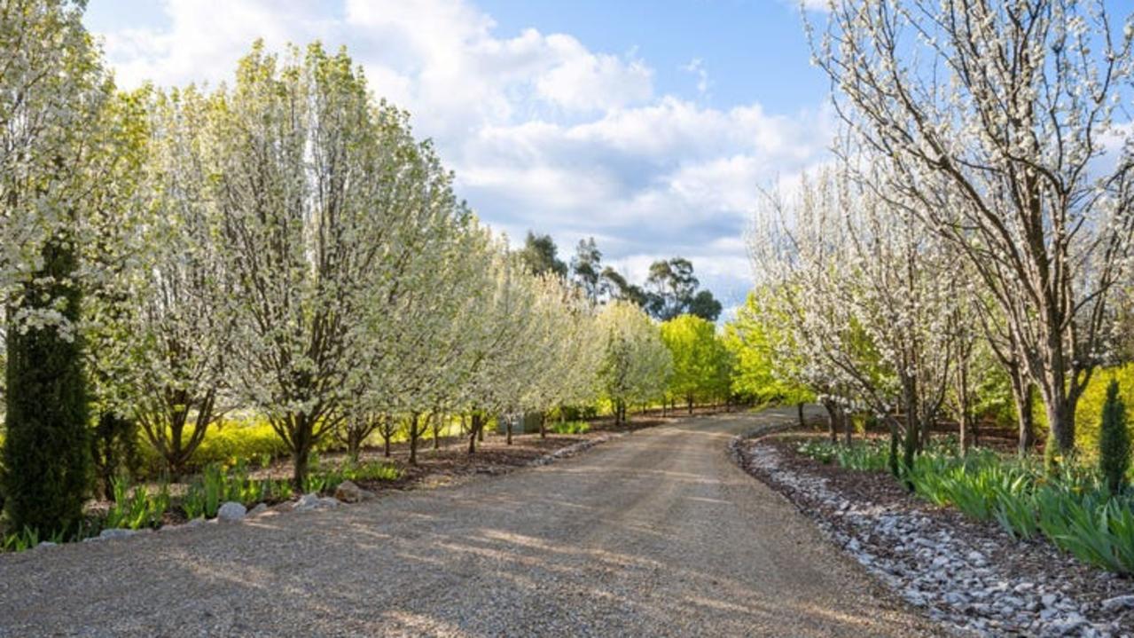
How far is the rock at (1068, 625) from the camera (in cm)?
514.8
